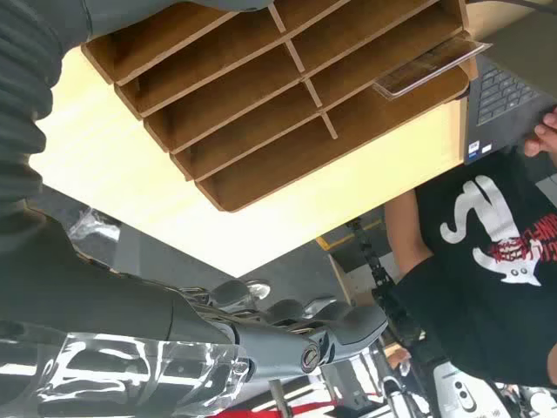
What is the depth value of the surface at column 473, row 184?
Approximately 38.3 in.
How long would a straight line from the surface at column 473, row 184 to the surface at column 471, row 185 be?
It's about 0.3 in.
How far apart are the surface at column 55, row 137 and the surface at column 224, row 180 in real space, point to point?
About 7.3 in, straight-line.
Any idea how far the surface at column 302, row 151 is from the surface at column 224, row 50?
Somewhere around 3.5 in.
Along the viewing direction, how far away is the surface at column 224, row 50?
Looks like 9.2 in.
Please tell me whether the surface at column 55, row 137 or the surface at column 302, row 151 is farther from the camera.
The surface at column 55, row 137 is farther.
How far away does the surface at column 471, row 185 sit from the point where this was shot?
It's 38.3 in away.
